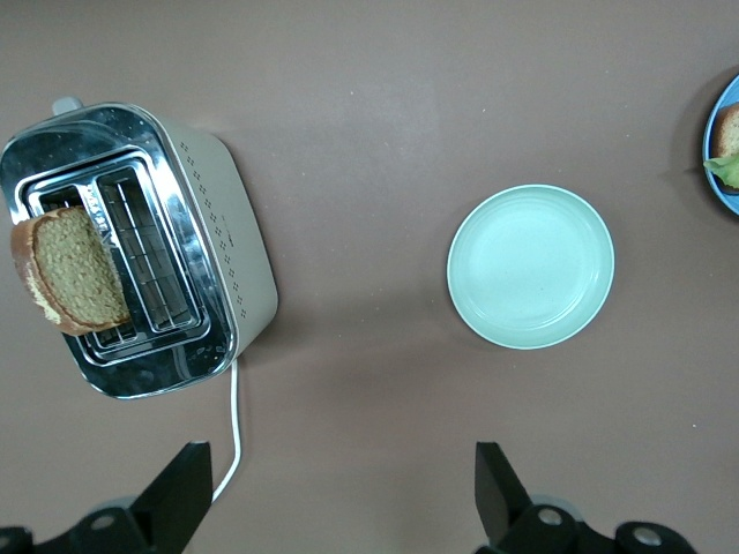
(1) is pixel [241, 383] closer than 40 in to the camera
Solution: yep
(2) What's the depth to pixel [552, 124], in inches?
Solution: approx. 20.7 in
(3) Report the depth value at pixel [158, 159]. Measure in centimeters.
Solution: approx. 36.4 cm
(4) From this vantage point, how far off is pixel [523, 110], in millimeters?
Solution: approx. 524 mm
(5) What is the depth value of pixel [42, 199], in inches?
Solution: approx. 14.6 in
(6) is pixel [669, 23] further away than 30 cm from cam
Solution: yep
